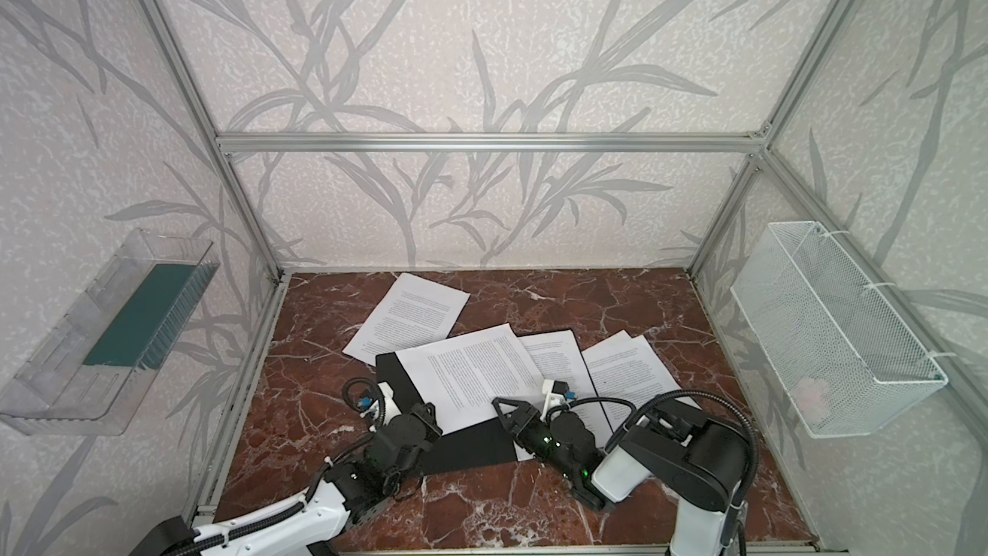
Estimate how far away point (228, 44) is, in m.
0.823
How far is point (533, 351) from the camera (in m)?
1.057
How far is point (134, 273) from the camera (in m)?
0.757
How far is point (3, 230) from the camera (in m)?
0.543
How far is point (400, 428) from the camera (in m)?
0.639
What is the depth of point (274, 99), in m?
0.909
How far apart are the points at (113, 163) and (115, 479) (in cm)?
51.4
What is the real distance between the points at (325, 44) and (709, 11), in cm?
70.9
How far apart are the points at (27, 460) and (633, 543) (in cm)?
93.7
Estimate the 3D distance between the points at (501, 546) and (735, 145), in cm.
95.8
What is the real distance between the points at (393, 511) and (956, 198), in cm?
101.0
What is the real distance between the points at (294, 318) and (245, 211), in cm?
28.4
